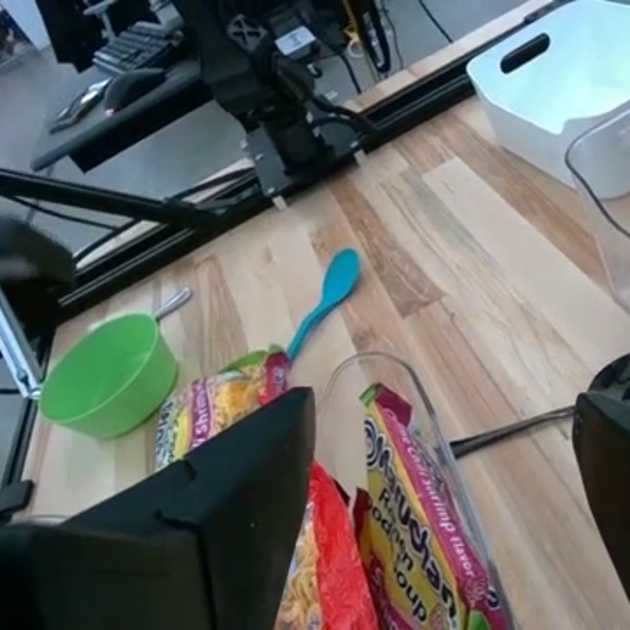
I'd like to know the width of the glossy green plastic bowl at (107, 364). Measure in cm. 11.1 cm, roughly.
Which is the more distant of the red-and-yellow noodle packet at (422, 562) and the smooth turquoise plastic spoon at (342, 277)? The smooth turquoise plastic spoon.
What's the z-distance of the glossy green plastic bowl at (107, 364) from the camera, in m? 0.530 m or so.
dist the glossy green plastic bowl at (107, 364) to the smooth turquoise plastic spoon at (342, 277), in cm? approx 23.5 cm
